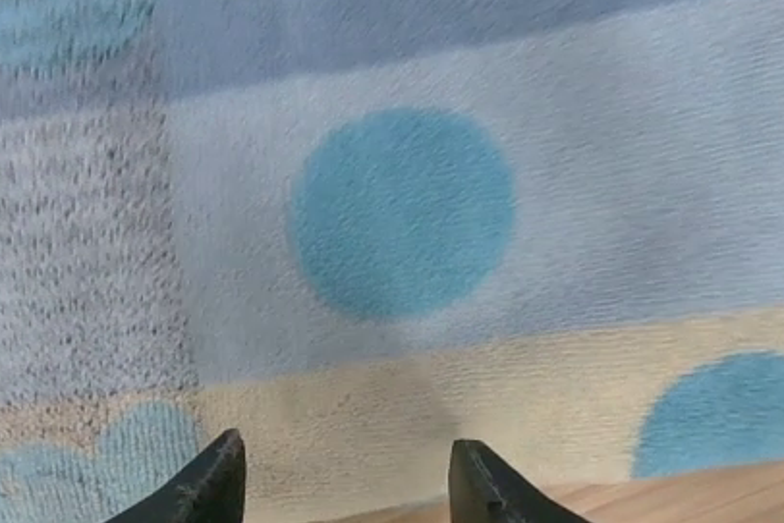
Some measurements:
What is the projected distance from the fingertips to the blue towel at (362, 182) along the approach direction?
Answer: 5.6 centimetres
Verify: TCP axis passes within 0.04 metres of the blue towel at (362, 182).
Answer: yep
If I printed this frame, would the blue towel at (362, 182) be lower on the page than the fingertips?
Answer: nope
